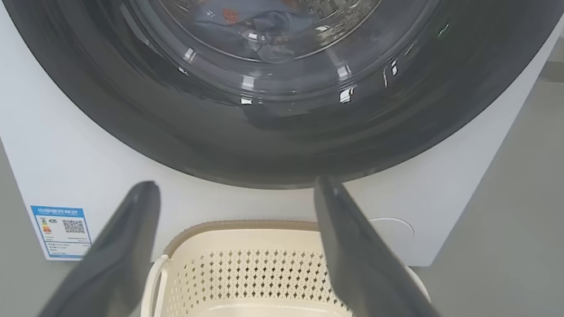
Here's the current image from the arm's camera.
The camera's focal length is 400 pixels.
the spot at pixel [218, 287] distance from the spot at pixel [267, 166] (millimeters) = 241
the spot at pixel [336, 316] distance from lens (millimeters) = 595
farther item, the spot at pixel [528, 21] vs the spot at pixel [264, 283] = spot at pixel [264, 283]
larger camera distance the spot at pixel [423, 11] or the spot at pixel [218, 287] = spot at pixel [218, 287]
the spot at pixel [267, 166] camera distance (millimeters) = 459
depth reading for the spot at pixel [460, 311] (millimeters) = 645
